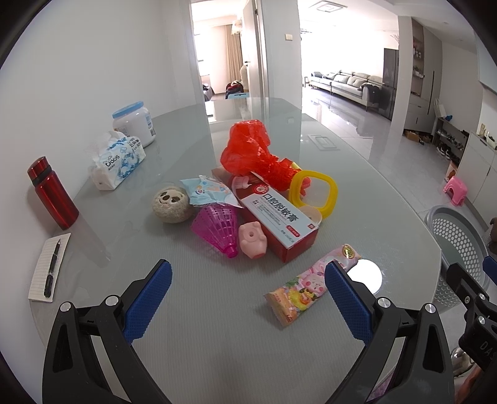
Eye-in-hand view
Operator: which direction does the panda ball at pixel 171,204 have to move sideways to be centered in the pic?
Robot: Right.
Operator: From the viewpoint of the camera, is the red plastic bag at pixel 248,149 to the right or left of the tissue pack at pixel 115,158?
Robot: Right.
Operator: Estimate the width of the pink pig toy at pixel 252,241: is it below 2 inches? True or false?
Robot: True.
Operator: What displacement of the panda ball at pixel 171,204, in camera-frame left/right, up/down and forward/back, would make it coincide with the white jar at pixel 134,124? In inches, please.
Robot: Left 10.3 inches; up 10.6 inches; forward 9.1 inches.
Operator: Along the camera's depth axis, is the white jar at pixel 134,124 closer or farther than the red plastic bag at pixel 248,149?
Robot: Farther.
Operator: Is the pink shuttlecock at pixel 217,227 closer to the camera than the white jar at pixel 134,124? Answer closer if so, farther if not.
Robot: Closer.
